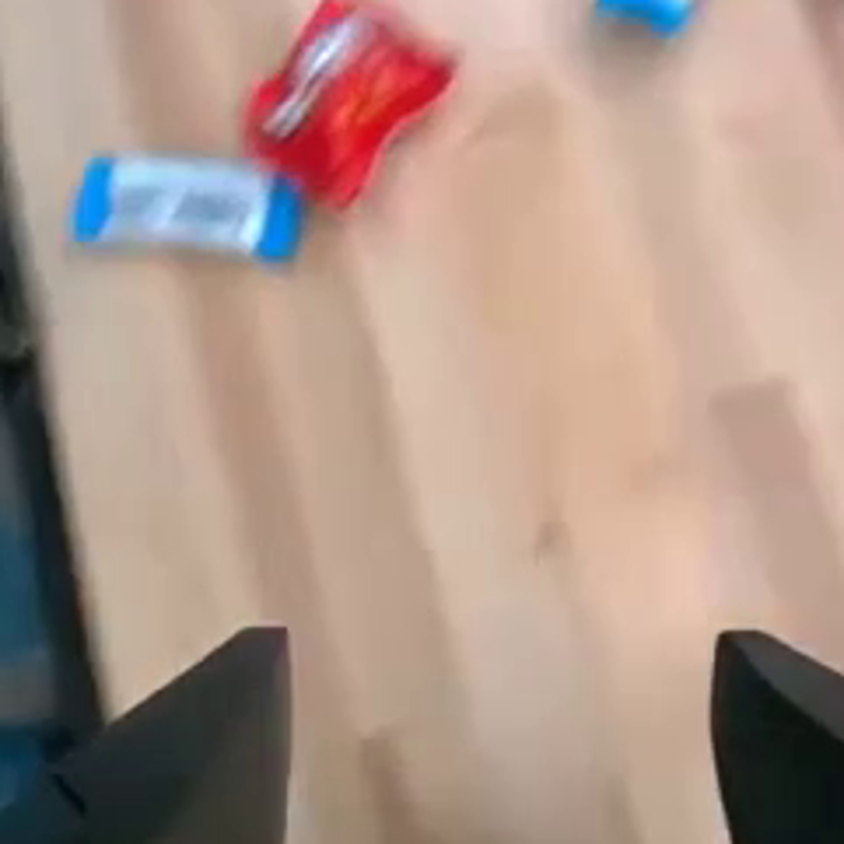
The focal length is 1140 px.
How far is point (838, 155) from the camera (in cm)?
38.0
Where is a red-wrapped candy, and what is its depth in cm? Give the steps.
Pixel: (362, 75)
Edge pixels: (283, 173), (402, 22)
Span in pixels = √((402 - 283)² + (173 - 22)²) = 192 px
True span ≈ 7.4 cm
Depth = focal length · true span / span in pixels = 1140 · 7.4 / 192 = 43.9 cm
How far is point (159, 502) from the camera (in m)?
0.444
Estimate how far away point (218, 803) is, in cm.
7.6
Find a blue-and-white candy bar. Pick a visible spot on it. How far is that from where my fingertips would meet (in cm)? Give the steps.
Where the fingertips would meet: pixel (531, 694), depth ≈ 10.9 cm
Blue-and-white candy bar: pixel (190, 204), depth ≈ 44.3 cm
Forward = object depth - fingertip depth = 44.3 - 10.9 = 33.4 cm
Right of the fingertips ≈ -10.0 cm
Down from the fingertips ≈ -13.3 cm
Distance = √(forward² + right² + down²) = √(33.4² + (-10.0)² + (-13.3)²) = 37.3 cm
